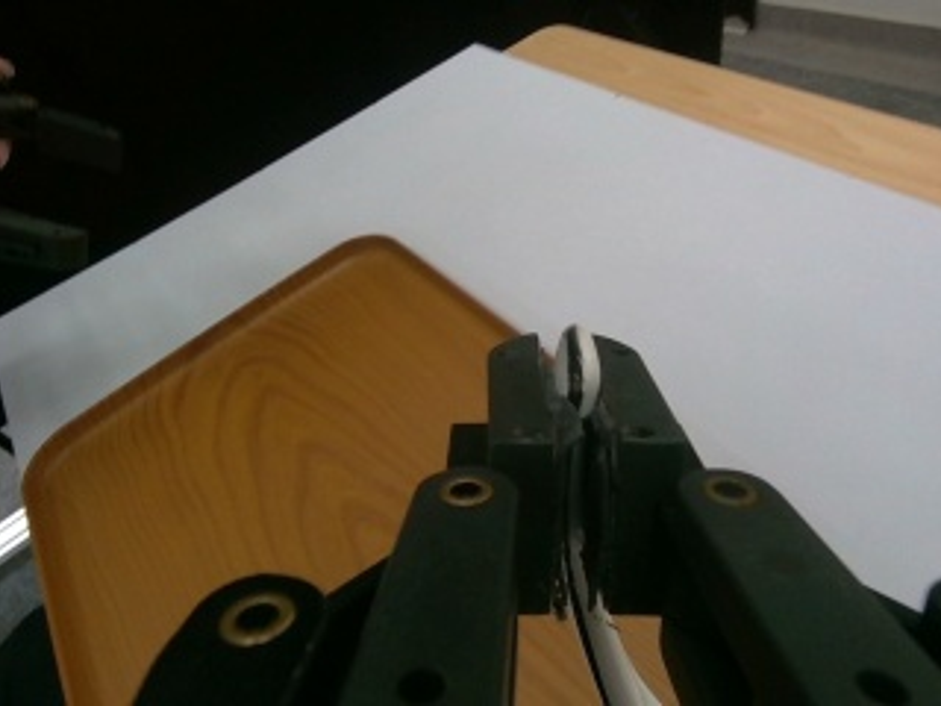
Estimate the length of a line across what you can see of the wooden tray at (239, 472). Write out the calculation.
Real size ≈ 26.8 cm
Edge pixels: (47, 605), (492, 314)
Size in the image = sqrt((492 - 47)^2 + (605 - 314)^2) = 532 px
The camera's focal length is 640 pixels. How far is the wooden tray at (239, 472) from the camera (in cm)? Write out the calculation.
Depth = focal length * real size / size in the image = 640 * 26.8 / 532 = 32.2 cm
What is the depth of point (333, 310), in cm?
41.5
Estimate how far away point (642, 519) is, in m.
0.075
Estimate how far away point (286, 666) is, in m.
0.050
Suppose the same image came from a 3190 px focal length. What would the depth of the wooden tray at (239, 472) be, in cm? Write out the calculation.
Depth = focal length * real size / size in the image = 3190 * 26.8 / 532 = 160.7 cm
